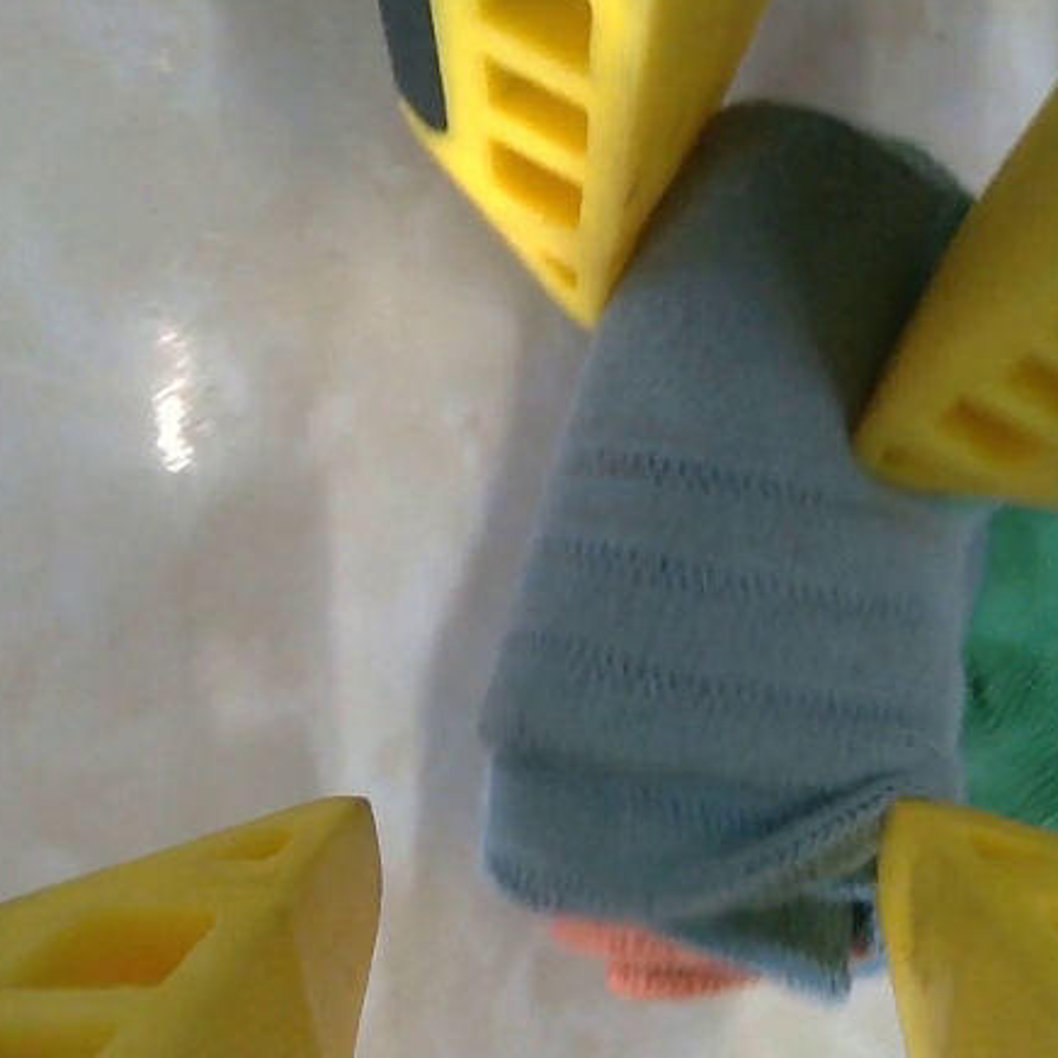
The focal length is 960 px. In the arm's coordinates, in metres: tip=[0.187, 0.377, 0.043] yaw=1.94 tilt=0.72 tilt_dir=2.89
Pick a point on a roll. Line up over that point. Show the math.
Roll: at (724, 622)
Where the gripper would land: (627, 845)
Offset right in the image ≈ 0.010 m
Offset up in the image ≈ 0.022 m
Image right, in the arm's axes = (cos(yaw), sin(yaw)) = (cos(1.94), sin(1.94)) = (-0.361, 0.933)
Image up, in the arm's axes = (-sin(yaw), cos(yaw)) = (-0.933, -0.361)
Move = offset right × image right + offset up × image up = 0.010 × (-0.361, 0.933) + 0.022 × (-0.933, -0.361) = (-0.024, 0.001) m
Goal = tip + move = (0.187, 0.377) + (-0.024, 0.001) = (0.163, 0.378) m
Distance to move = √((-0.024)² + 0.001²) = 0.024 m
Lined up before moving (within 0.02 m)? 0.024 ≥ 0.02, so no
